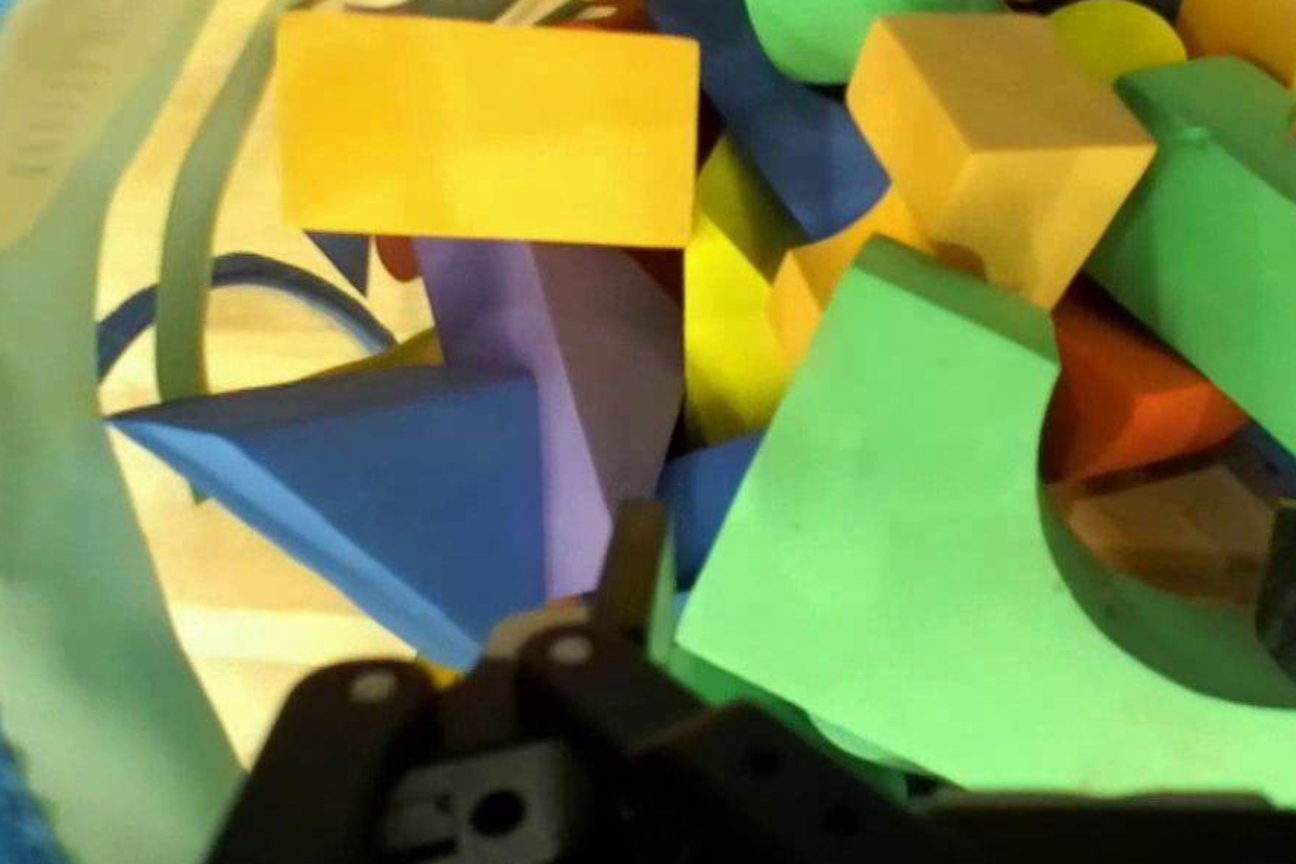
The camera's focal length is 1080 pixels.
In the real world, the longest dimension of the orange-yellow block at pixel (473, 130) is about 7.3 centimetres.
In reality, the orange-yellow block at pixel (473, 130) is 3.7 centimetres wide.
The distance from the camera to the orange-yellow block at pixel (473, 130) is 19.4 centimetres.
